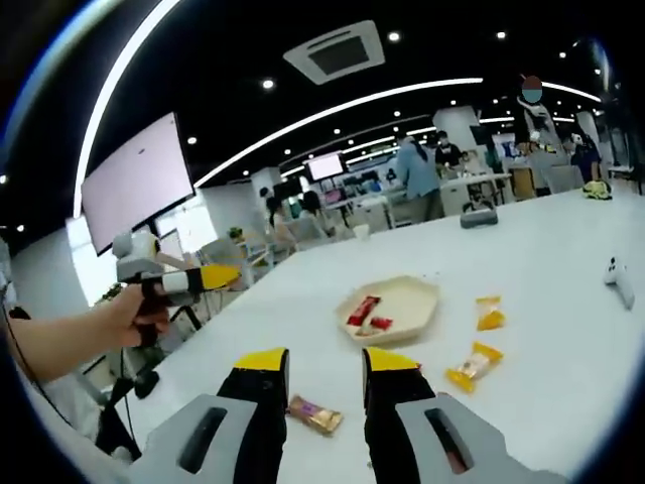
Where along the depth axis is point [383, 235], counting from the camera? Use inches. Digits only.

39.6

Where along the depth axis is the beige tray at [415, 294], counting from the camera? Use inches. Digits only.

16.5

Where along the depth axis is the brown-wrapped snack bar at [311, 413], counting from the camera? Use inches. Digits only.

8.3

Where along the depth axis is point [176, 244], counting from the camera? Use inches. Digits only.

26.6

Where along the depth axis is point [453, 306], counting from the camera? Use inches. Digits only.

13.6

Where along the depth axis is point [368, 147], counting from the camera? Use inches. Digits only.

191.4

